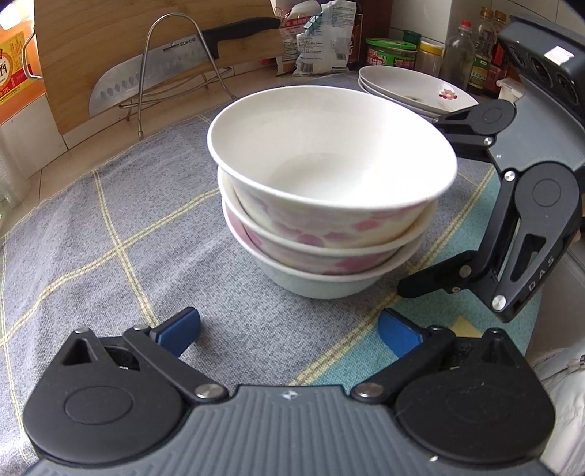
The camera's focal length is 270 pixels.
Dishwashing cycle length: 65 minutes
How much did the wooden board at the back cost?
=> The photo doesn't show what the wooden board cost, so I can't tell.
Is the separation between pixel (147, 60) and the camera under 600 millimeters?
=> yes
From the camera's point of view, is the grey checked cloth at pixel (110, 238) or the cleaver at pixel (153, 68) farther away?
=> the cleaver
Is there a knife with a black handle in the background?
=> Yes, a knife with a black handle is in front of the wooden board.
For the log: distance between the cleaver at pixel (153, 68) and the grey checked cloth at pixel (110, 238) (millimetres)?
=> 224 millimeters
Quick one: pixel (227, 350) or pixel (231, 52), which is farther out from the camera?
=> pixel (231, 52)
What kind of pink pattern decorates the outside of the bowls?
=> Floral
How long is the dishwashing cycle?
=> The dishwashing cycle is 65 minutes long.
